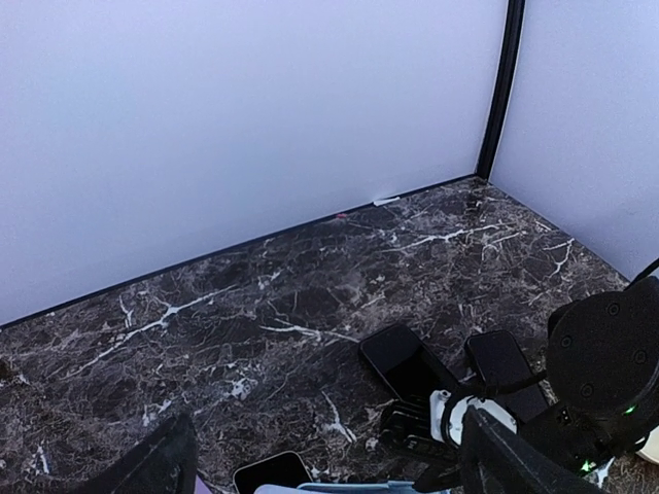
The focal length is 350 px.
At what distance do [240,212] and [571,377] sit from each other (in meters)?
0.532

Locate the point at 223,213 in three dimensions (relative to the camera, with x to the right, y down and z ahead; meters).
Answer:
(-0.160, -0.057, 0.563)

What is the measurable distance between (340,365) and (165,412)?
0.702ft

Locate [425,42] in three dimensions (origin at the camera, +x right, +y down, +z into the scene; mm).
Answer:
(197, -388, 570)

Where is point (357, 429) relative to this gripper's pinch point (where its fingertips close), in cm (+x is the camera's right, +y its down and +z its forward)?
(3.6, 13.9, 24.9)

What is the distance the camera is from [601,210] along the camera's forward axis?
60.6cm

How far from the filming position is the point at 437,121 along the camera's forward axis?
69.7 centimetres

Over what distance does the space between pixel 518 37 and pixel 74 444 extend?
1.092 metres

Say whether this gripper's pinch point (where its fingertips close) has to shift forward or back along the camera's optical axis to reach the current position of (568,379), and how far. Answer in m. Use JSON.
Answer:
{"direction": "forward", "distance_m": 0.030}

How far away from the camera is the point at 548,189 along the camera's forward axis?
2.376 feet

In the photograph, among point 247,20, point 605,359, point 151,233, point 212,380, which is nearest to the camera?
point 605,359

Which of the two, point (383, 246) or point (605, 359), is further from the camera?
point (383, 246)

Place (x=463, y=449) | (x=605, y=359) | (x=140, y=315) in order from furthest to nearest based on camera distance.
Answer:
1. (x=140, y=315)
2. (x=605, y=359)
3. (x=463, y=449)

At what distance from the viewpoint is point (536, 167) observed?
2.410 ft

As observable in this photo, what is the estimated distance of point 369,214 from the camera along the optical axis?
663 millimetres

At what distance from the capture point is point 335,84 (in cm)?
53.4

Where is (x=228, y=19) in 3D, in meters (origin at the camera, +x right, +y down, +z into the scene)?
(-0.125, -0.307, 0.394)

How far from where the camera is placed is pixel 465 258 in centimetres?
56.7

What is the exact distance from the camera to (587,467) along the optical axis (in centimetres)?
14.0

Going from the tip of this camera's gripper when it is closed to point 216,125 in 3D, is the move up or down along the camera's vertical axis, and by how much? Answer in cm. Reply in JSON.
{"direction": "up", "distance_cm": 23.2}

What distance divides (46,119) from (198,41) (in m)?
0.225

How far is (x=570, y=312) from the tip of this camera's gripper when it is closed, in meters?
0.127

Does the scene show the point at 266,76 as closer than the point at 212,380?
No

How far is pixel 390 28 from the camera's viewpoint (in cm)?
51.8

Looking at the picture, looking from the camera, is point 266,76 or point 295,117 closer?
point 266,76

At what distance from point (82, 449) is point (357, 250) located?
490 millimetres

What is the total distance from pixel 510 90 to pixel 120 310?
3.074ft
